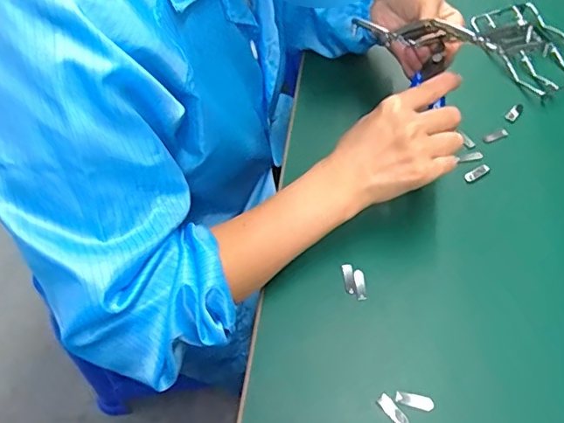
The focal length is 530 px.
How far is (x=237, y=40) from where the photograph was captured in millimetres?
493

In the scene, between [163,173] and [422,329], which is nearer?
[163,173]

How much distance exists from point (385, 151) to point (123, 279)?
0.219m

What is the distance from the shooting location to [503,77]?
1.920 feet

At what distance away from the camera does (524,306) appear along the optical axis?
0.448 meters

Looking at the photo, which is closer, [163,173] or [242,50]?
[163,173]

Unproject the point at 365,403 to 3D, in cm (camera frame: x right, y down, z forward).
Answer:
(6.5, 15.0, 40.8)

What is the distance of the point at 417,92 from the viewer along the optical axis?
43.0 centimetres

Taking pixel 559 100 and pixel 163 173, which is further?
pixel 559 100

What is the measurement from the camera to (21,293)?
1282 millimetres

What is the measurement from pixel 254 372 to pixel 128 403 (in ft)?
2.707

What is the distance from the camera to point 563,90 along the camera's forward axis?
1.892 ft

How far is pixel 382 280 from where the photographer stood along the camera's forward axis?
1.520ft

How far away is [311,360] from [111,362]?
157 millimetres

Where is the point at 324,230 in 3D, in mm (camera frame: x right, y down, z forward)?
(36, 16, 437)

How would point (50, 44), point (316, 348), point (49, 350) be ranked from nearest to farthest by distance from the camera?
point (50, 44) → point (316, 348) → point (49, 350)

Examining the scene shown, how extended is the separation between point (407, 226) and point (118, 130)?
0.275m

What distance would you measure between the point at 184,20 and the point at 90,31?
0.099 metres

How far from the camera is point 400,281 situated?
1.523 ft

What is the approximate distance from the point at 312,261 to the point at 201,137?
0.143 m

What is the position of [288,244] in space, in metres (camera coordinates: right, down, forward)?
(0.006, 0.027, 0.431)

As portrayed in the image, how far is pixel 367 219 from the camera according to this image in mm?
490

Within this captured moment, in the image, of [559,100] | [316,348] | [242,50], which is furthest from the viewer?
[559,100]
